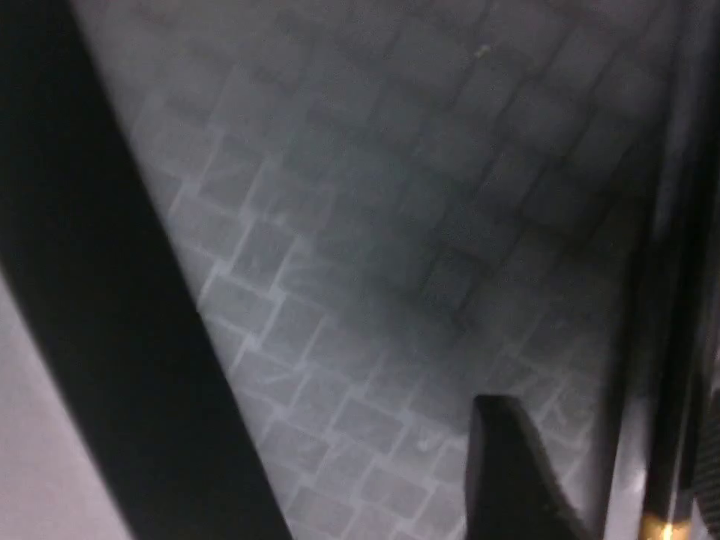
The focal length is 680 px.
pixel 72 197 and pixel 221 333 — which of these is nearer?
pixel 72 197

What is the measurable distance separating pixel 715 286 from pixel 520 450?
5.1cm

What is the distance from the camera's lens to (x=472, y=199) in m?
0.122

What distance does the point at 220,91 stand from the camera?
0.118m

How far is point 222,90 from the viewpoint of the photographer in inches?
4.65

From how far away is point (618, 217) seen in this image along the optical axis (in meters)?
0.122

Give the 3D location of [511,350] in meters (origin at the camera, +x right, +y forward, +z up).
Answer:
(0.029, 0.129, -0.015)

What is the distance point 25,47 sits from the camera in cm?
10.6

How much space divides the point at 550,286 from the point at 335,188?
0.143ft

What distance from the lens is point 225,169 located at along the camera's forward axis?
0.122 metres

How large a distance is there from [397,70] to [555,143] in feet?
0.099

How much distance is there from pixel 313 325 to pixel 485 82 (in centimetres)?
5.4

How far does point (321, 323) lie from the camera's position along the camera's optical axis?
0.424 ft

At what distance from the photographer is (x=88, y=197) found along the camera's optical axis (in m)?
0.112

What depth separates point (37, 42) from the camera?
4.25 inches

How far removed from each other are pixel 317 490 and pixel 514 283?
0.058 meters

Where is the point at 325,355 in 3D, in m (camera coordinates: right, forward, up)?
(-0.007, 0.131, -0.017)

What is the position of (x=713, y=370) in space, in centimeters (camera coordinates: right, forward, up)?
(6.4, 12.5, -1.8)

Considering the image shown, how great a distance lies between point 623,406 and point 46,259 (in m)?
0.106
